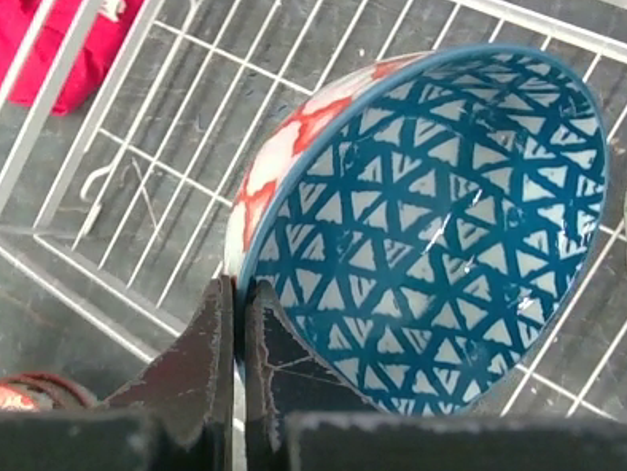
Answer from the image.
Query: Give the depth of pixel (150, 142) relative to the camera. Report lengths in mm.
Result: The camera is 463 mm from pixel (150, 142).
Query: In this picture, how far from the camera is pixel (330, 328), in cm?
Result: Close to 19.2 cm.
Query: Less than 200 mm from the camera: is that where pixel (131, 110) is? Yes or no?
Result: No
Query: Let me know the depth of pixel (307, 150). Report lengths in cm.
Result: I'd say 12.7 cm.
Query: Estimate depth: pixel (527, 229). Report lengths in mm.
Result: It's about 206 mm away.
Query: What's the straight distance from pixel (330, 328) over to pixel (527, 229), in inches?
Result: About 2.8 in.
